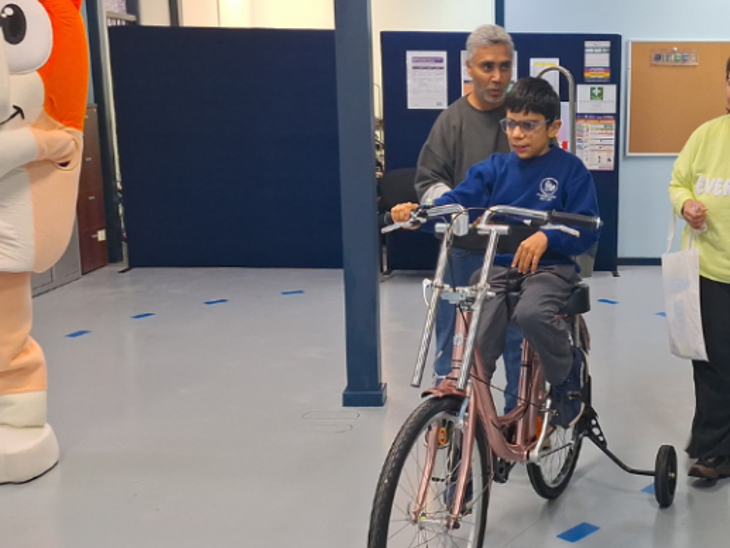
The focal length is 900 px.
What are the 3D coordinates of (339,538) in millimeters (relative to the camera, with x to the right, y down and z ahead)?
(-71, 729, 2469)

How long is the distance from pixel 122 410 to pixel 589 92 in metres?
4.04

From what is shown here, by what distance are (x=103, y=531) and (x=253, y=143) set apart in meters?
4.44

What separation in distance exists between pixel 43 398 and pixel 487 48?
1845 millimetres

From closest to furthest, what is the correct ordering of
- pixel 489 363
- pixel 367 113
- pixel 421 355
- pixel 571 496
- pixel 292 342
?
pixel 421 355 → pixel 489 363 → pixel 571 496 → pixel 367 113 → pixel 292 342

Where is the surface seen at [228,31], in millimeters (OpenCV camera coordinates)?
(-995, -1757, 6472)

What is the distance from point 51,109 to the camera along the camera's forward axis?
2.81m

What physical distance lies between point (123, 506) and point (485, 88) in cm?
172

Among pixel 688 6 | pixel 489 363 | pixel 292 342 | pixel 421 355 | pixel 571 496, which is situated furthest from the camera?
pixel 688 6

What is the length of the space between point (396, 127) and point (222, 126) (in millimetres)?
1308

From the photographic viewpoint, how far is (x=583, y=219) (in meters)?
2.07

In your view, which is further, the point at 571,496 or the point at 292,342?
the point at 292,342

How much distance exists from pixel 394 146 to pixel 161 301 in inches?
78.0

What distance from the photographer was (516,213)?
80.5 inches

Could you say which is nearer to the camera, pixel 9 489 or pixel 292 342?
pixel 9 489

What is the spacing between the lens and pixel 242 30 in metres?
6.45

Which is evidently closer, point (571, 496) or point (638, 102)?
point (571, 496)

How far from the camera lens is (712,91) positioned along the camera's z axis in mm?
6296

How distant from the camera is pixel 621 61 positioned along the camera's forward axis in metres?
6.20

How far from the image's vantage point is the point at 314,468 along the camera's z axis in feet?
9.73

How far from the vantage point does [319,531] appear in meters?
2.51

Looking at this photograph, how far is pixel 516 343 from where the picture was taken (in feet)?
9.48

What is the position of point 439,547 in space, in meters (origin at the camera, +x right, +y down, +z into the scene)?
(0.18, 0.67, 2.21)
